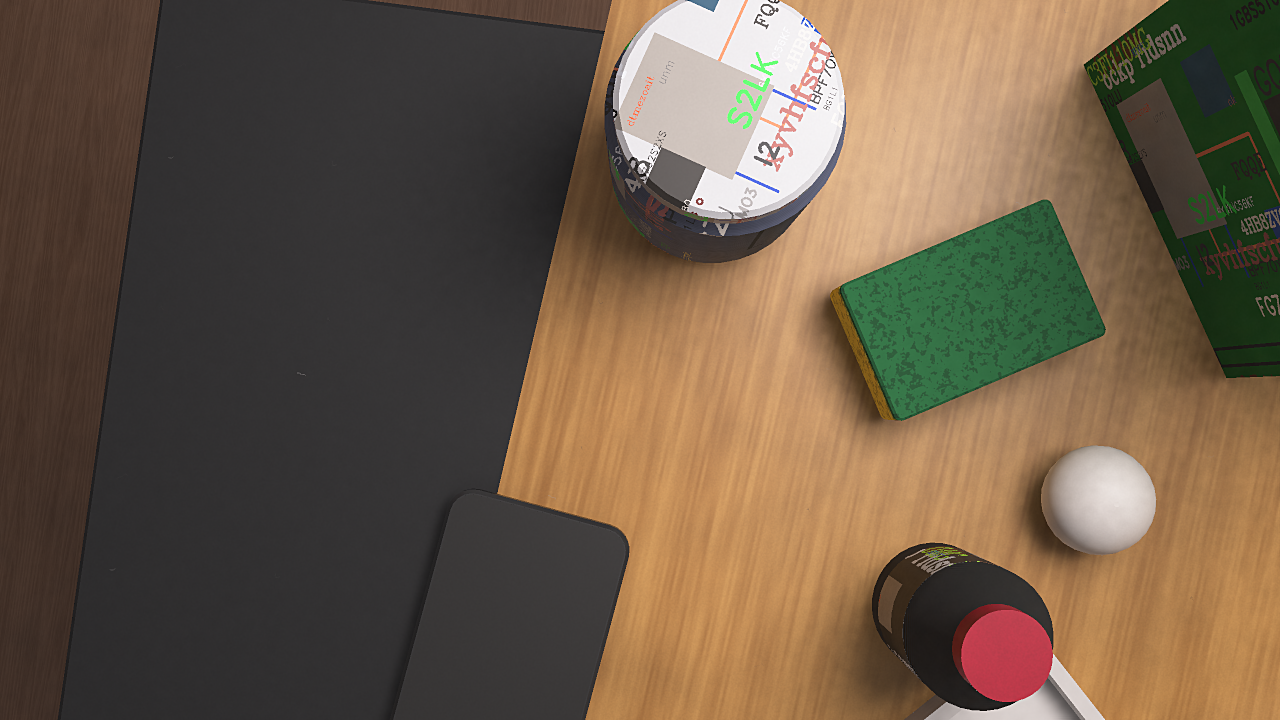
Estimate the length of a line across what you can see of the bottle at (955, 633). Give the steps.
Physical span ≈ 4.9 cm
Endpoints: (915, 674), (1014, 574)
Span in the image = √((1014 − 915)² + (674 − 574)²) = 141 px
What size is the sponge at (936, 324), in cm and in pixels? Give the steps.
Physical span ≈ 9.2 cm
Endpoints: (857, 358), (1078, 265)
Span in the image = √((1078 − 857)² + (358 − 265)²) = 240 px
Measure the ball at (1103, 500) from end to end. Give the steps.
Physical span ≈ 4.2 cm
Endpoints: (1041, 500), (1155, 500)
Span in the image = 1155 − 1041 = 114 px
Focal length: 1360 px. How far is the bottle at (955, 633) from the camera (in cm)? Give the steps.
Distance = focal length × physical span / span in the image = 1360 × 4.9 / 141 = 47.3 cm
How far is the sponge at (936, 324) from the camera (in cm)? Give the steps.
Distance = focal length × physical span / span in the image = 1360 × 9.2 / 240 = 52.1 cm
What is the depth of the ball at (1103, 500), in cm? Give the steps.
Distance = focal length × physical span / span in the image = 1360 × 4.2 / 114 = 50.1 cm
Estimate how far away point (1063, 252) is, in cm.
52.7
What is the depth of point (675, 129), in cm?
44.4
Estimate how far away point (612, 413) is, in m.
0.56
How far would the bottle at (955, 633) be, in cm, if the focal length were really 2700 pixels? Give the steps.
Distance = focal length × physical span / span in the image = 2700 × 4.9 / 141 = 93.8 cm
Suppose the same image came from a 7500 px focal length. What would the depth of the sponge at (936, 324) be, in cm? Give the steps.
Distance = focal length × physical span / span in the image = 7500 × 9.2 / 240 = 287.5 cm
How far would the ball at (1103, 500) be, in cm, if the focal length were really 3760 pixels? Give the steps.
Distance = focal length × physical span / span in the image = 3760 × 4.2 / 114 = 138.5 cm
